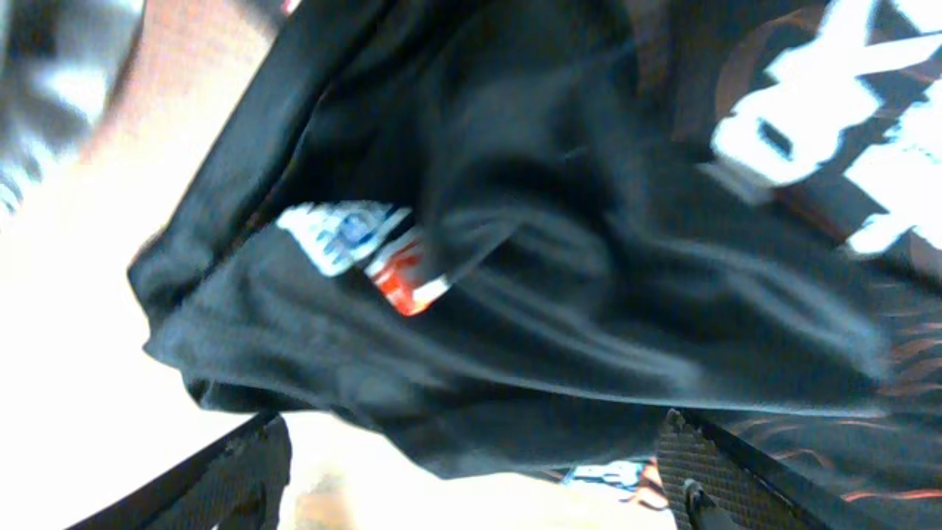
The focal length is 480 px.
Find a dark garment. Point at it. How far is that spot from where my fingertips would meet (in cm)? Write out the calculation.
Where the fingertips would meet: at (470, 435), depth ≈ 9.5 cm
Dark garment: at (645, 296), depth ≈ 15.0 cm
Ahead = object depth - fingertip depth = 15.0 - 9.5 = 5.5 cm
Right of the fingertips ≈ 5.4 cm
Down from the fingertips ≈ -2.4 cm
Straight-line distance = sqrt(ahead^2 + right^2 + down^2) = sqrt(5.5^2 + 5.4^2 + (-2.4)^2) = 8.1 cm
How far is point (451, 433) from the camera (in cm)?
17.4
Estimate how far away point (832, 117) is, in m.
0.13
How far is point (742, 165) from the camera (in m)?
0.14
